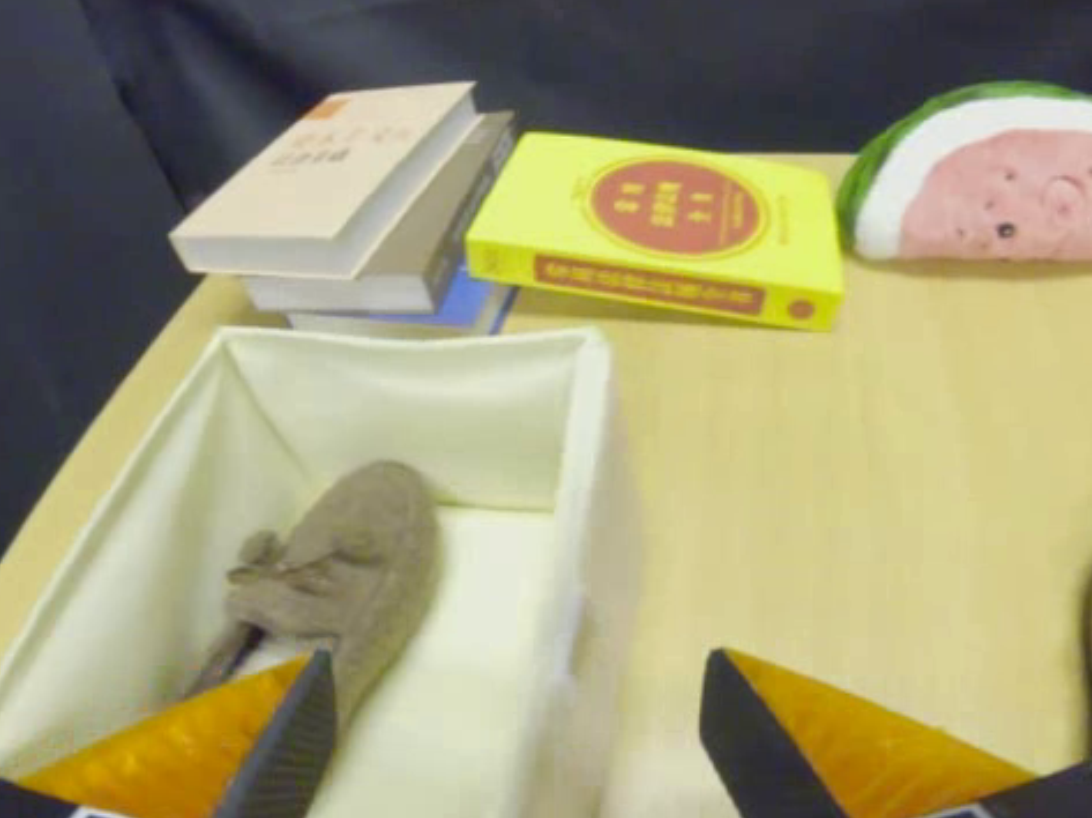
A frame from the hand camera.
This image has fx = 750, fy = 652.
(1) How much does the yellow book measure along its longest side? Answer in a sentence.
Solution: I'd put the yellow book at 0.264 m.
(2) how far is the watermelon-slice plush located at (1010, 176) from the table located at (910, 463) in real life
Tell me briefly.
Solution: Around 0.268 m, point to point.
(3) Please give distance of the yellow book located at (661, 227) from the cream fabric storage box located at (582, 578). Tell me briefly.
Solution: Close to 0.350 m.
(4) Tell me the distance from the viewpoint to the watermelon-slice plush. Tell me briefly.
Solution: 0.462 m from the camera.
